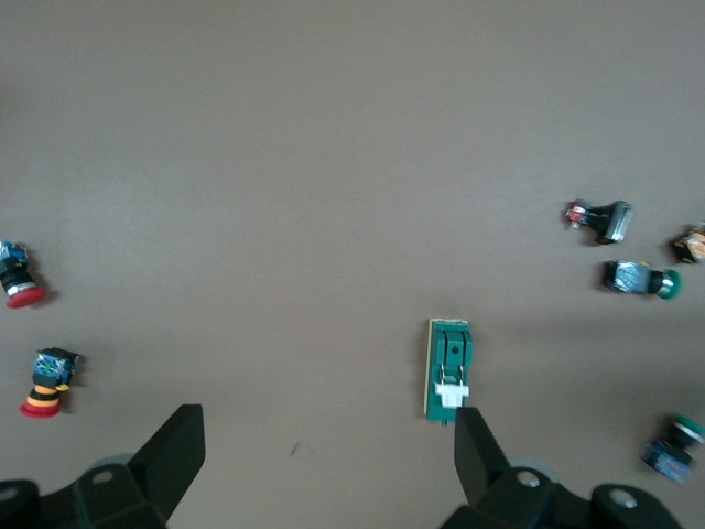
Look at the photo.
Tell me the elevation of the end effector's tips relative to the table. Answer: The tips are 36.5 cm up.
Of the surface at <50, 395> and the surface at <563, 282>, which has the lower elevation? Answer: It's the surface at <563, 282>.
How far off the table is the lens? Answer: The camera is at 52.9 cm.
